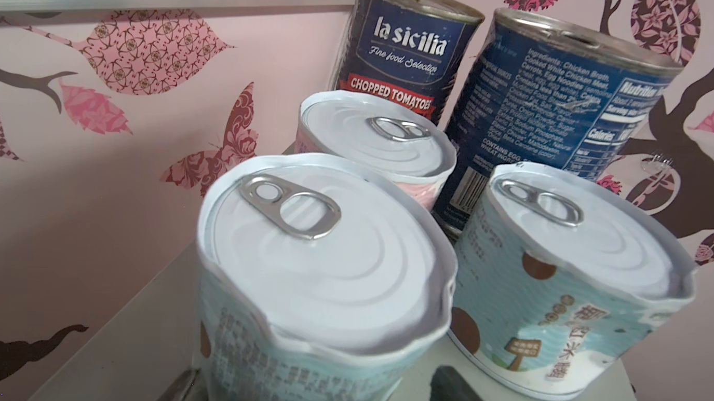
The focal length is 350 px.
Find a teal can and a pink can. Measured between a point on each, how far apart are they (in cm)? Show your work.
Teal can: at (575, 277), depth ~ 11.4 cm
Pink can: at (353, 125), depth ~ 16.1 cm
Offset in the image plane ~ 8.7 cm
Depth offset = 16.1 - 11.4 = 4.7 cm
Straight-line distance = sqrt(offset in the image plane**2 + depth offset**2) = sqrt(8.7**2 + 4.7**2) = 9.9 cm
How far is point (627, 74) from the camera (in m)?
0.145
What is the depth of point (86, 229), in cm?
38.0
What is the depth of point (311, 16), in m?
0.512
